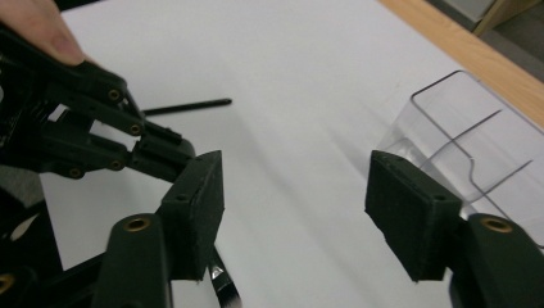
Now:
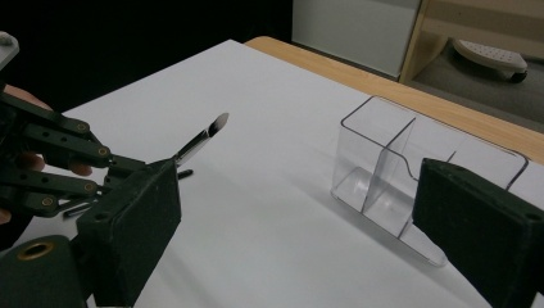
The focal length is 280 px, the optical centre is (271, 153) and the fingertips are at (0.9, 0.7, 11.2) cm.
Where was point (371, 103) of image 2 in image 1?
[454, 78]
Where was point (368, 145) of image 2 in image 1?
[435, 131]
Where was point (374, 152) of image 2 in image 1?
[437, 139]
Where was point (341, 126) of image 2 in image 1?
[410, 101]
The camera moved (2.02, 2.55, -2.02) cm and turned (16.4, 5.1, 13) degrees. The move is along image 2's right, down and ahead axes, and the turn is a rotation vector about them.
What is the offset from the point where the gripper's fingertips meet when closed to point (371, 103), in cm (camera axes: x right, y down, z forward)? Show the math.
Match in image 1: (454, 78)
Lens distortion: small
Without the rotation = (454, 78) rotated by (-16.4, -5.1, -13) degrees = (402, 128)
Shift in x = 402 − 371 = 31 px
Pixels from centre = 402 − 271 = 131 px
Depth = (focal length × move right − pixels from centre × move ahead) / shift = (280 × 2.02 − 131 × (-2.02)) / 31 = (565.6 − (-264.62)) / 31 = 830.22 / 31 = 26.8 cm
Right of the camera = (x − centre x) × depth / focal length = (371 − 271) × 26.8 / 280 = 9.6 cm
Down from the camera = (y − centre y) × depth / focal length = (103 − 153) × 26.8 / 280 = -4.8 cm
Offset = (right, down, depth) − fingertips = (9.6, -4.8, 26.8) − (0.9, 0.7, 11.2) = (8.7, -5.5, 15.6) cm
Between the fingers? no
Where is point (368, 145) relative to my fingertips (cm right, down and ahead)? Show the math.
Match in image 1: (435, 131)
Lens distortion: small
Without the rotation = (435, 131) rotated by (-16.4, -5.1, -13) degrees = (404, 178)
Shift in x = 404 − 368 = 36 px
Pixels from centre = 404 − 271 = 133 px
Depth = (focal length × move right − pixels from centre × move ahead) / shift = (280 × 2.02 − 133 × (-2.02)) / 36 = (565.6 − (-268.66)) / 36 = 834.26 / 36 = 23.2 cm
Right of the camera = (x − centre x) × depth / focal length = (368 − 271) × 23.2 / 280 = 8.0 cm
Down from the camera = (y − centre y) × depth / focal length = (145 − 153) × 23.2 / 280 = -0.7 cm
Offset = (right, down, depth) − fingertips = (8.0, -0.7, 23.2) − (0.9, 0.7, 11.2) = (7.1, -1.4, 12.0) cm
Between the fingers? no
